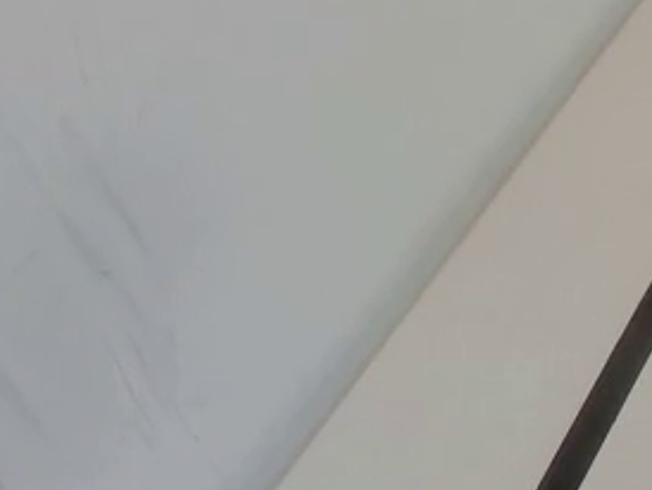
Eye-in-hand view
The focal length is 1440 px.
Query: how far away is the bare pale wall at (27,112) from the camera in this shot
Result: Its depth is about 416 millimetres.
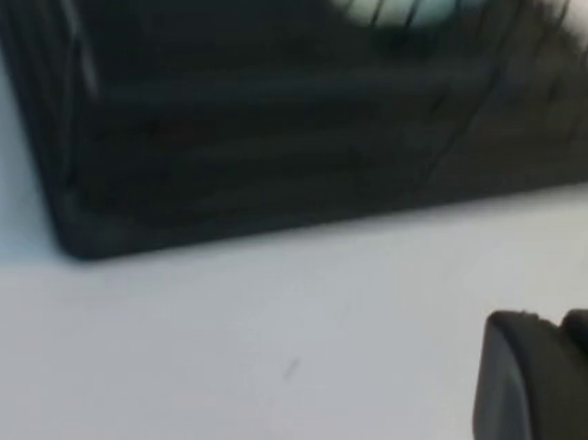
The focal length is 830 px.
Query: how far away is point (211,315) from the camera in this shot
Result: Its depth is about 418 millimetres.
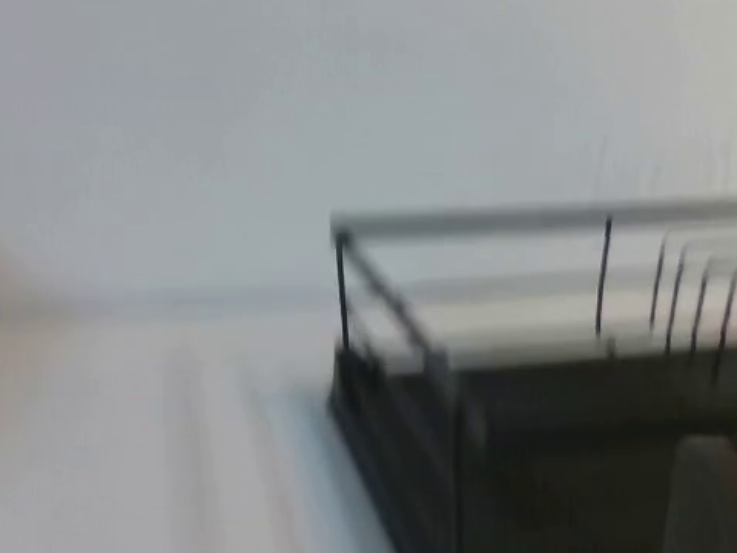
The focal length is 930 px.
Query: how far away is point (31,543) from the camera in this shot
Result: Its depth is about 488 millimetres.
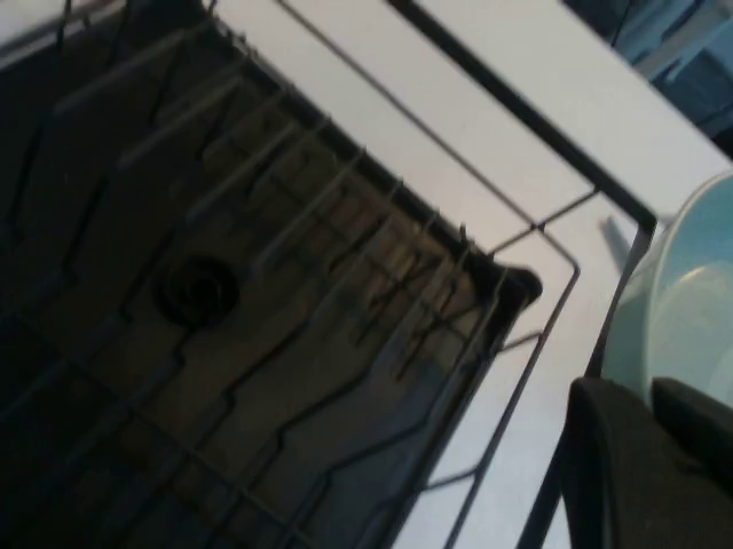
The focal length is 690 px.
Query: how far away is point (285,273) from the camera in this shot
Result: Its depth is about 373 millimetres.
